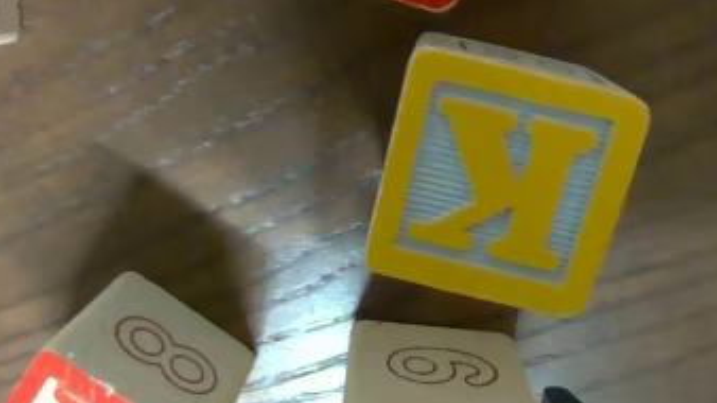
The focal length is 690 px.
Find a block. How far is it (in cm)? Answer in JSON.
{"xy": [520, 132], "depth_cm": 8.5}
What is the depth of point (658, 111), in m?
0.11
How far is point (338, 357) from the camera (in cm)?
13.2
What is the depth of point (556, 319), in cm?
12.6
